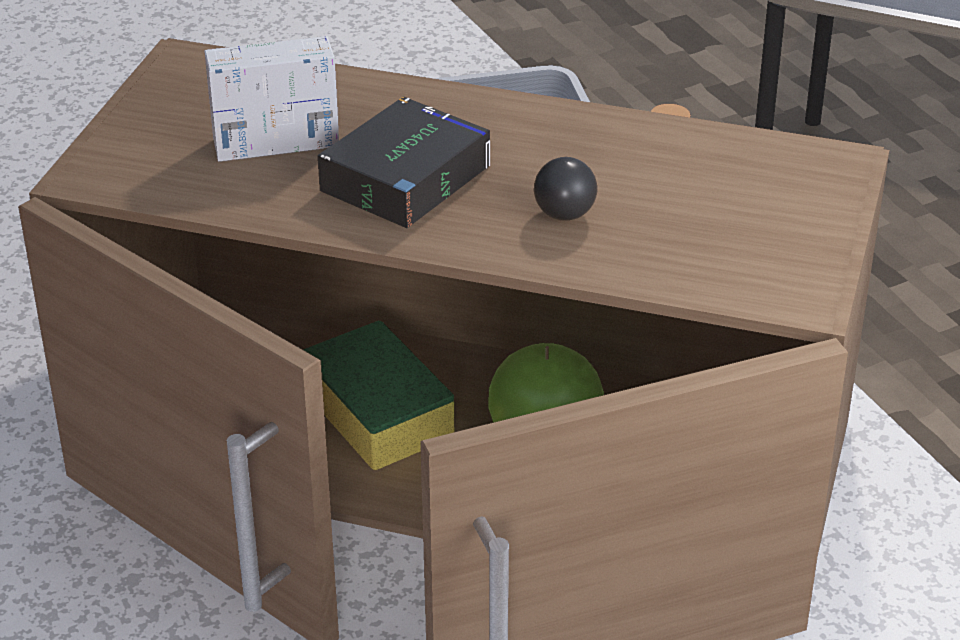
Question: whats closer to the camera the point at <67, 135> or the box located at <272, 98>
Answer: The box located at <272, 98> is nearer the lens.

Question: Say which is nearer to the lens: the sponge located at <381, 394> or the ball located at <565, 188>.
Answer: the ball

Question: What's the 3D distance the box located at <272, 98> to the sponge located at <381, 394>, in centimetres?
Answer: That's roughly 24 cm.

Question: Tell me which of the point at <546, 29> and the point at <306, 535> is more distant from the lens.
Answer: The point at <546, 29> is the farther one.

